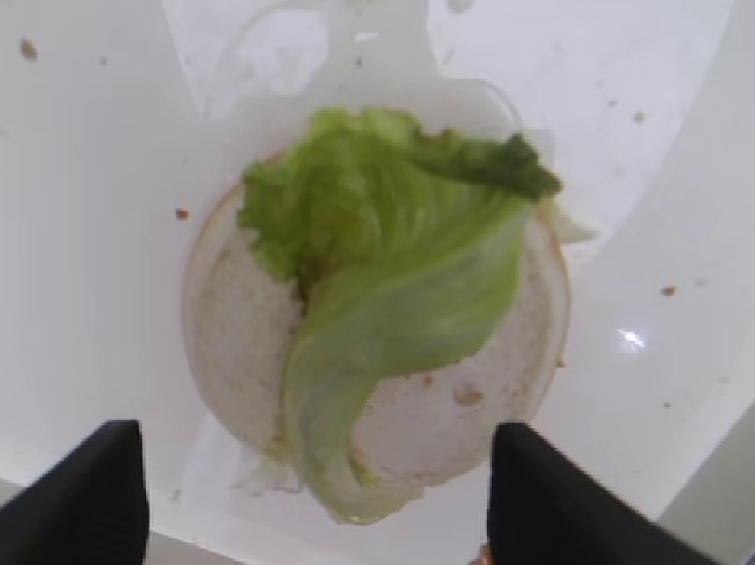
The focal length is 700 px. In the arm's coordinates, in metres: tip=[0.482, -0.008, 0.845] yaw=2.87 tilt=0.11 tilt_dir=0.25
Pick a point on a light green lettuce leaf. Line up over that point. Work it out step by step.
Light green lettuce leaf: at (389, 296)
Going straight down, the gripper lands at: (336, 349)
Error right in the picture ~ 0.012 m
Error up in the picture ~ 0.014 m
Picture right, in the arm's axes = (cos(yaw), sin(yaw)) = (cos(2.87), sin(2.87)) = (-0.963, 0.268)
Picture up, in the arm's axes = (-sin(yaw), cos(yaw)) = (-0.268, -0.963)
Move = error right * picture right + error up * picture up = 0.012 * (-0.963, 0.268) + 0.014 * (-0.268, -0.963) = (-0.015, -0.010) m
New position = tip + move = (0.482, -0.008) + (-0.015, -0.010) = (0.467, -0.018) m
Length of the move = sqrt((-0.015)**2 + (-0.010)**2) = 0.018 m
Lined up already (within 0.02 m)? 0.018 < 0.02, so yes
